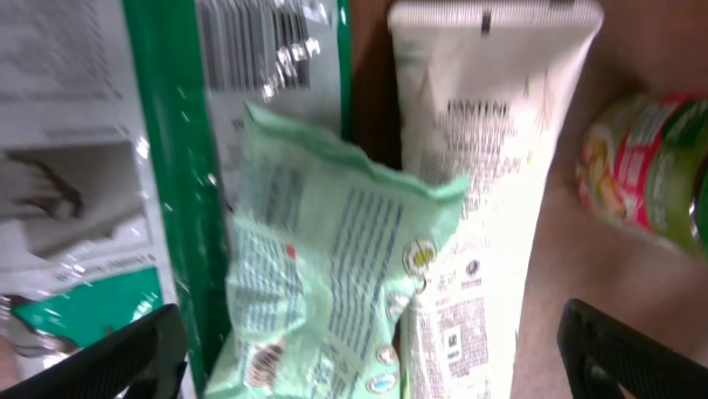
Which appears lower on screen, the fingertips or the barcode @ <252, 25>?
The fingertips.
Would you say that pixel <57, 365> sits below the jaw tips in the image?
Yes.
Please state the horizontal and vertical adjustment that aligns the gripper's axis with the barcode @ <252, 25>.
Left by 0.043 meters, up by 0.066 meters.
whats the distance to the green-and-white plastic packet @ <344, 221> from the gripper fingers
0.037 meters.
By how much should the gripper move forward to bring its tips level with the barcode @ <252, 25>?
0.075 meters.
